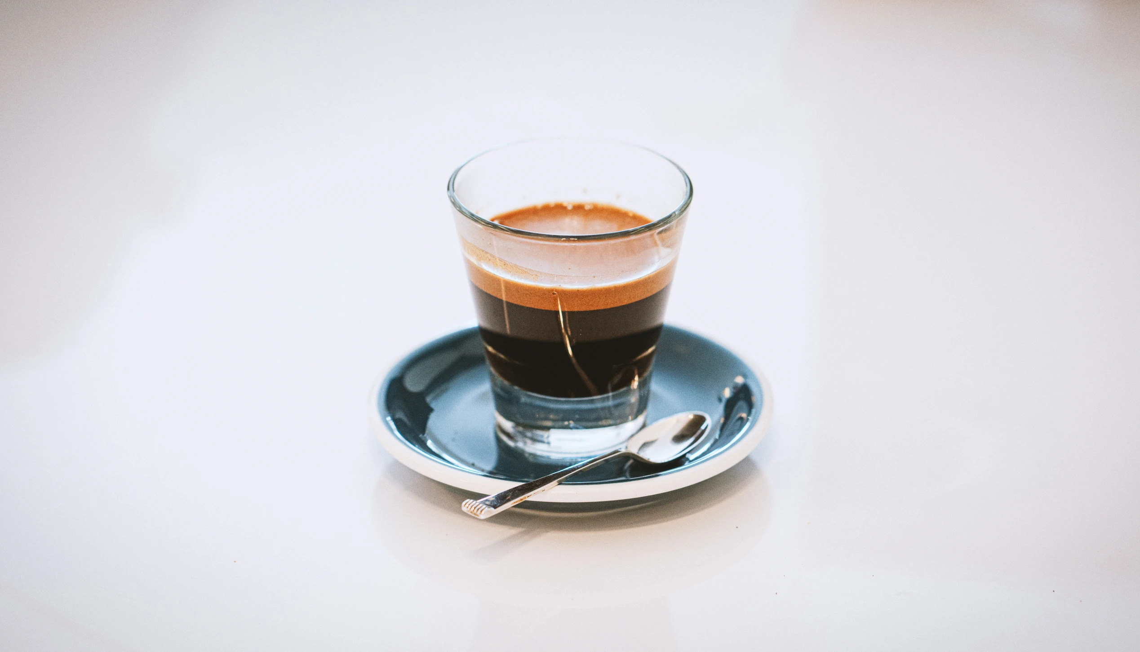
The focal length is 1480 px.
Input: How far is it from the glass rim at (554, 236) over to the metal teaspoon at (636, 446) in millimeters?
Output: 72 millimetres
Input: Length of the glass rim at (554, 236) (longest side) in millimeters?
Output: 72 millimetres
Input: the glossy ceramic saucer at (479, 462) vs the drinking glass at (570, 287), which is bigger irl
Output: the glossy ceramic saucer
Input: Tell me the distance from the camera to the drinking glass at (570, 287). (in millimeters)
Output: 435 millimetres
